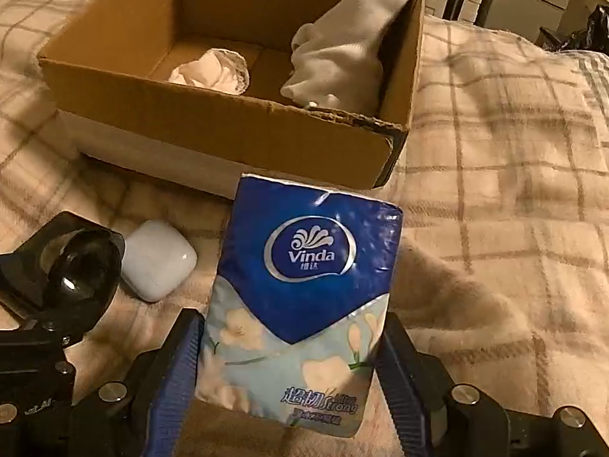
Measured across, the tissue pack comes to 5.1 centimeters.
Of the two, the plaid blanket near x=520, y=280 and the tissue pack, the farther is the plaid blanket.
Straight-line distance, the tissue pack near x=301, y=286 to the plaid blanket near x=520, y=280: 14.0 centimeters.
